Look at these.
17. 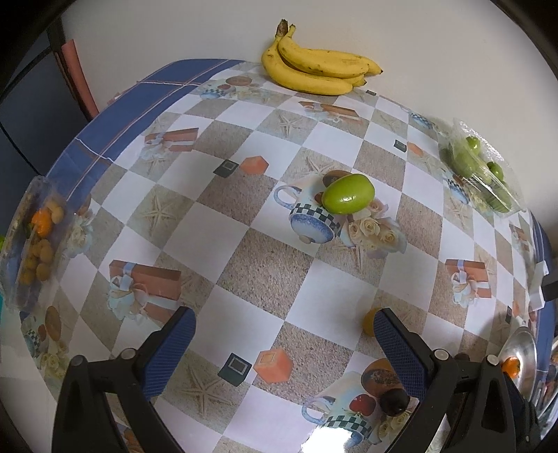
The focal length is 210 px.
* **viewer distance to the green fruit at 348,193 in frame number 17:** 18 cm
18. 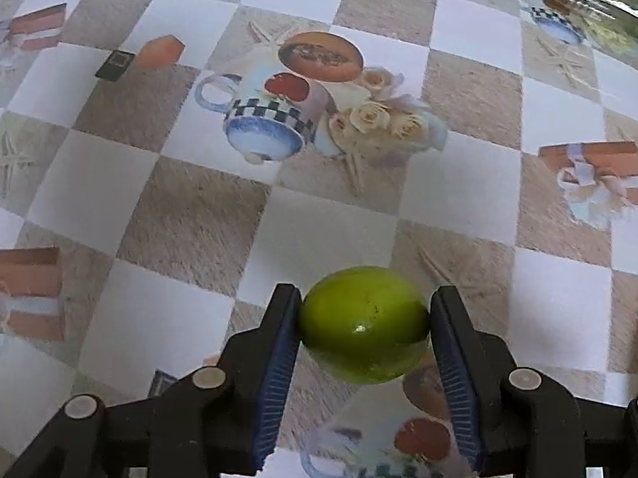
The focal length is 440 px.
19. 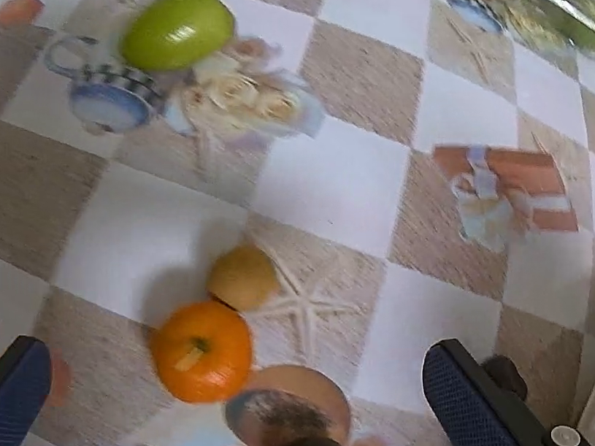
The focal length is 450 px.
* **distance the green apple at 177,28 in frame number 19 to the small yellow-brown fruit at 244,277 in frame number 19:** 11 cm
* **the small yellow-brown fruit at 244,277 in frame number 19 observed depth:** 16 cm
